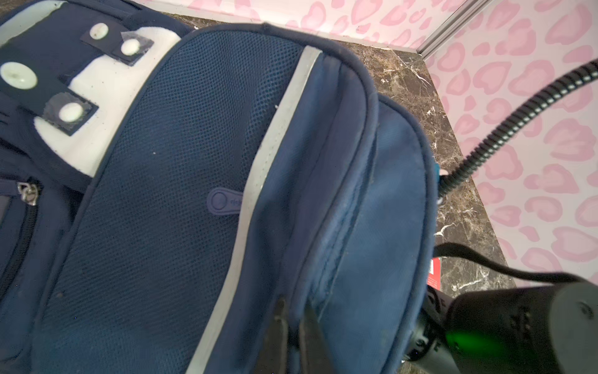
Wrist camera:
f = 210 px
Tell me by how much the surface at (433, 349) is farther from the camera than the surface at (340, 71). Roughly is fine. 4 cm.
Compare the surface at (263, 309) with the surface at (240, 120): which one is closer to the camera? The surface at (263, 309).
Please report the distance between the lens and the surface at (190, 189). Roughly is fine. 13 cm.
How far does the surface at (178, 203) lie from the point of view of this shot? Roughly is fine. 13 cm.
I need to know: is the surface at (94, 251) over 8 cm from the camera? Yes.
